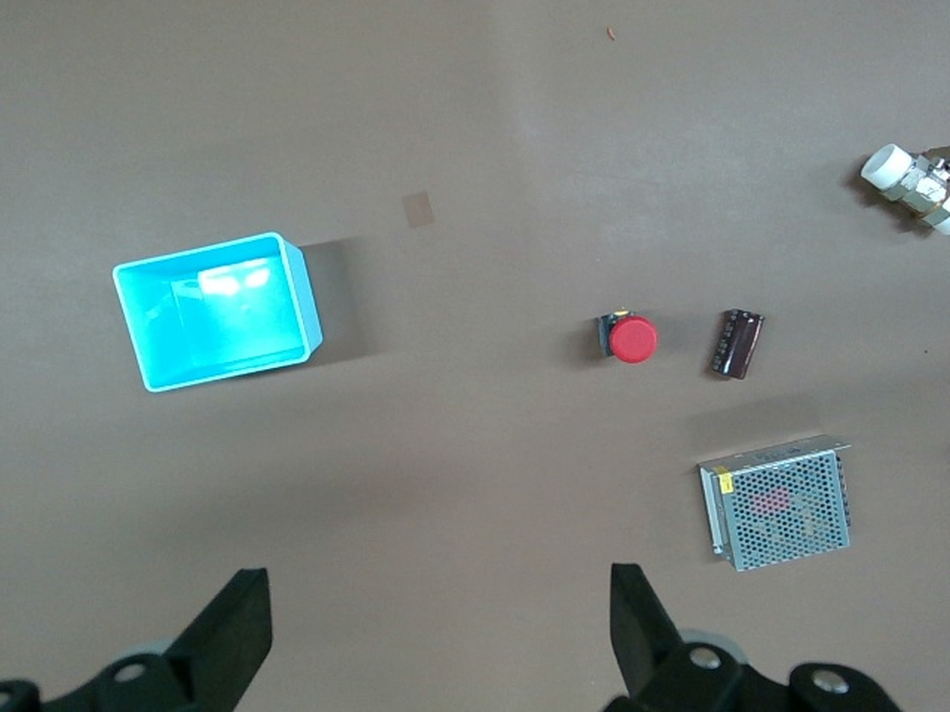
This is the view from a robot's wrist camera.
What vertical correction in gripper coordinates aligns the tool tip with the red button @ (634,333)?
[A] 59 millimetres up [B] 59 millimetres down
[A]
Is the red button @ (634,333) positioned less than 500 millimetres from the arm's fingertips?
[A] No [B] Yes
[B]
